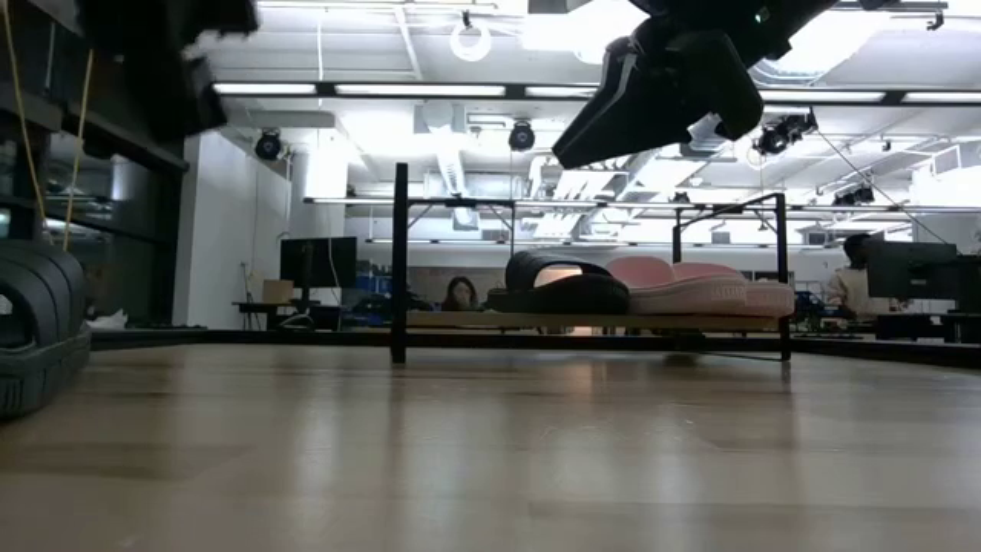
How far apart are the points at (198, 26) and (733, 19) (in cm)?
36.7
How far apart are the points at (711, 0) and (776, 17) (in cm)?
3.8
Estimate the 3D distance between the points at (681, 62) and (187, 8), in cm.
34.3
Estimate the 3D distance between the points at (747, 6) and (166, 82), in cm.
33.8
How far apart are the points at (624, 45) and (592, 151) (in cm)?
13.1
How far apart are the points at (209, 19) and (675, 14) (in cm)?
32.6
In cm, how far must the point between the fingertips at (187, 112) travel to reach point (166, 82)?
2.0
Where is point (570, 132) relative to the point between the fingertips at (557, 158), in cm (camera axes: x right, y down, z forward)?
1.0, -2.0, 0.6
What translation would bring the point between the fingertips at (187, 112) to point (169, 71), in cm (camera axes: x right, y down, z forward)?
-0.4, -2.1, -1.2
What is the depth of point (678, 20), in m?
0.280
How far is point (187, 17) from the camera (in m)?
0.363
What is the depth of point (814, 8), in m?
0.282
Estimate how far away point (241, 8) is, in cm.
36.7
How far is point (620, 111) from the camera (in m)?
0.303
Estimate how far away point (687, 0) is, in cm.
27.8
